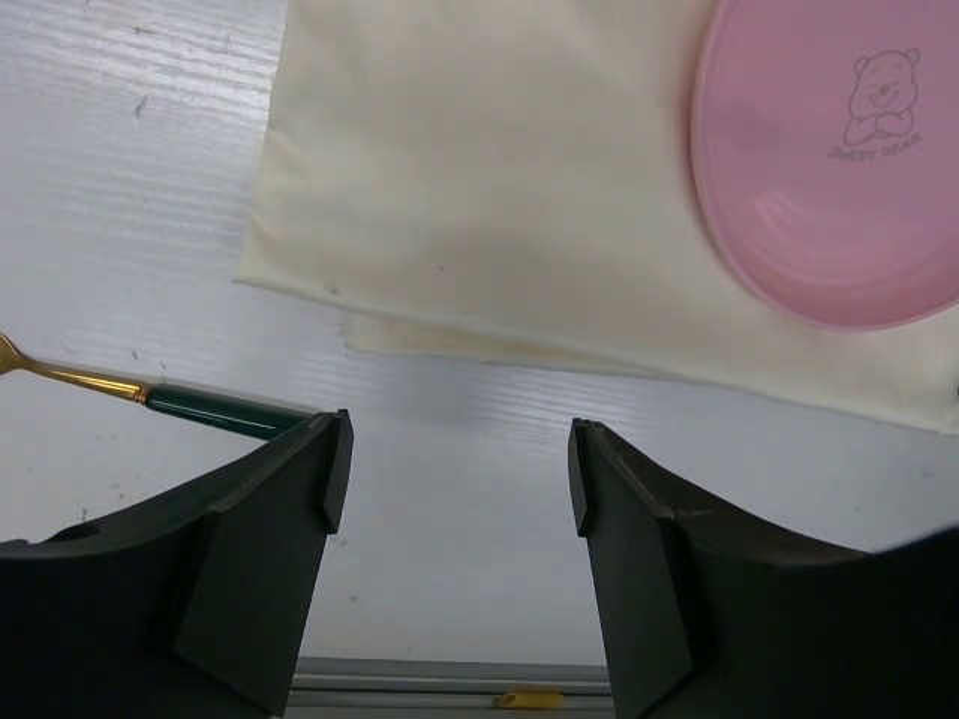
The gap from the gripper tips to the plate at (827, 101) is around 8.9in.
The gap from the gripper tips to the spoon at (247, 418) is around 5.8in.
